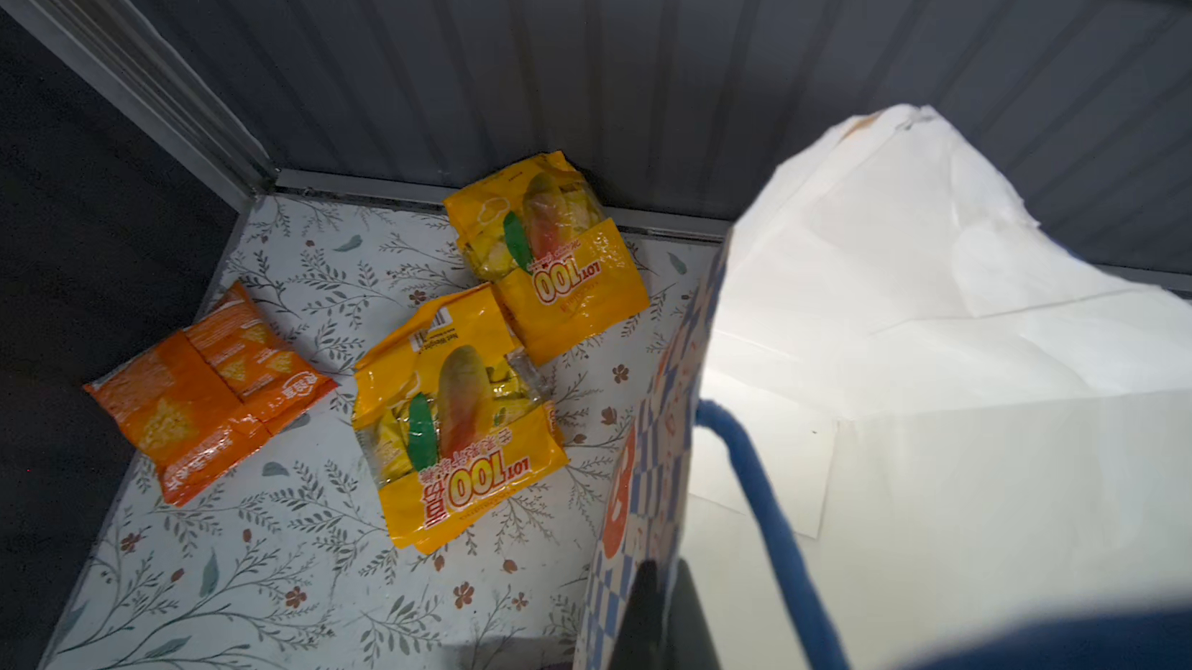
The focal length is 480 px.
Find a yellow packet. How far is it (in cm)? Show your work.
Pixel: (456, 430)
Edge pixels: (394, 332), (493, 506)
Span in the image = sqrt((493 - 394)^2 + (506 - 332)^2) = 200 px
Real span ≈ 16.2 cm
Distance from the camera = focal length * real span / span in the image = 480 * 16.2 / 200 = 38.9 cm
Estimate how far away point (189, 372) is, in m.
0.393
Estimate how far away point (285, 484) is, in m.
0.408
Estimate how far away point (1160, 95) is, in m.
0.381
